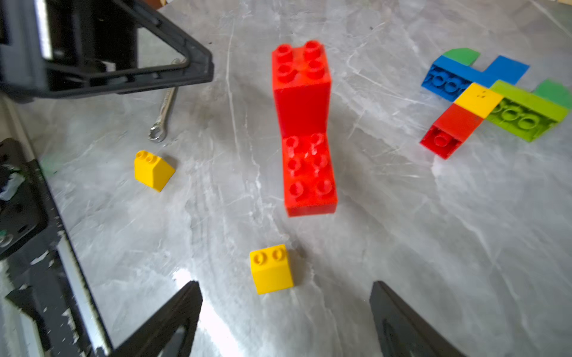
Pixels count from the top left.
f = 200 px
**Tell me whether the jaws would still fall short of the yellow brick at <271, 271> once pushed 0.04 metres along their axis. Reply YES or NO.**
YES.

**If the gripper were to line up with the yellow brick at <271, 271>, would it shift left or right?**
Left, that's it.

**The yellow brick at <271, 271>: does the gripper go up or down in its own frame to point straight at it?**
It's down.

